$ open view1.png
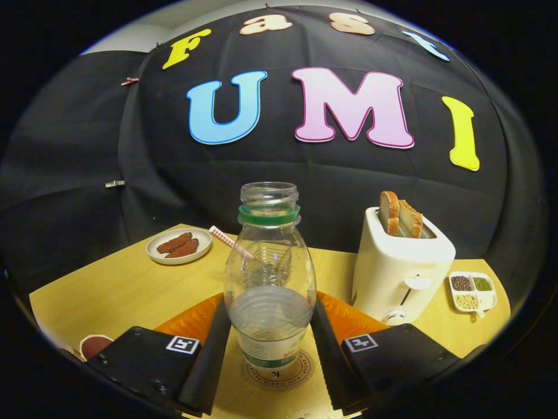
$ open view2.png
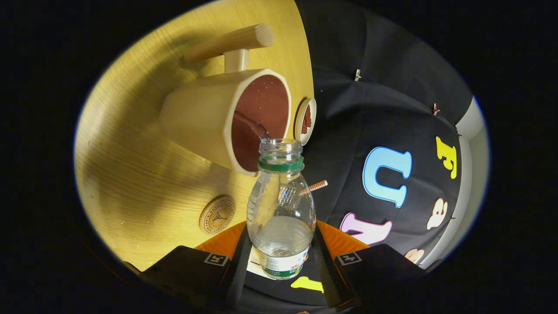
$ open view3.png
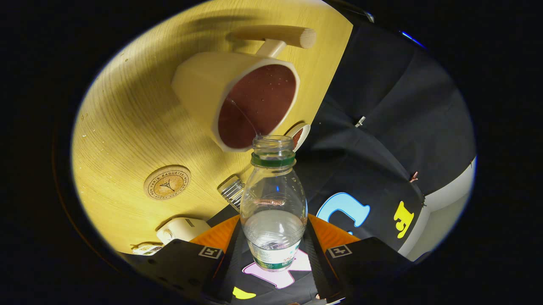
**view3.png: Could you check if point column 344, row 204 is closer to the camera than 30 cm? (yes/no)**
no

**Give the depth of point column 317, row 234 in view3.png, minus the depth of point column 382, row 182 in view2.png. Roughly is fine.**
-46 cm

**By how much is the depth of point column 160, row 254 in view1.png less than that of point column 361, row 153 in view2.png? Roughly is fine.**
19 cm

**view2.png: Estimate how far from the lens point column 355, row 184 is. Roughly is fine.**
59 cm

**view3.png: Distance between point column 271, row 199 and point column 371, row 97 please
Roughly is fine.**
103 cm

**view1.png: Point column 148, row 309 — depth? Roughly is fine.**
25 cm

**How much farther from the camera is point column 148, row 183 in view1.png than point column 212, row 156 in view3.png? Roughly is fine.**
52 cm

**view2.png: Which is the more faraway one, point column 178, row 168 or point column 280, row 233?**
point column 178, row 168

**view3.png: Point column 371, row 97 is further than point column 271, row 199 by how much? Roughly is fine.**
59 cm

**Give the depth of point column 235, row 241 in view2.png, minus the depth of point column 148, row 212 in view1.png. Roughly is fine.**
-74 cm

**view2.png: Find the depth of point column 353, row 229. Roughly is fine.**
52 cm

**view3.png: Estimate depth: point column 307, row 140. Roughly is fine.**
86 cm

